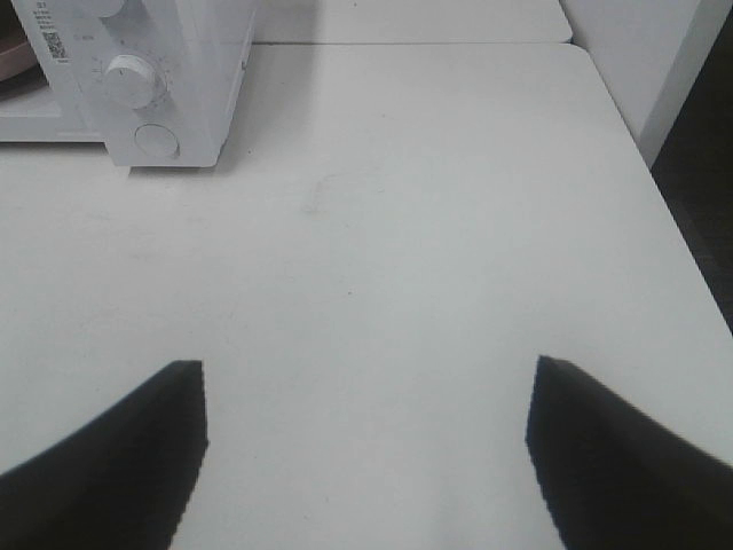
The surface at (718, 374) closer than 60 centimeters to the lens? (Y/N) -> Y.
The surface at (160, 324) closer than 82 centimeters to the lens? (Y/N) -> Y.
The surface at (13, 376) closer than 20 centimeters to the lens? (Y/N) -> N.
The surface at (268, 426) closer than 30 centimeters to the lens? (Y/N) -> N.
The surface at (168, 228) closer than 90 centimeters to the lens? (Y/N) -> Y.
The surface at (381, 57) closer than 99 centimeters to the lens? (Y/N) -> Y.
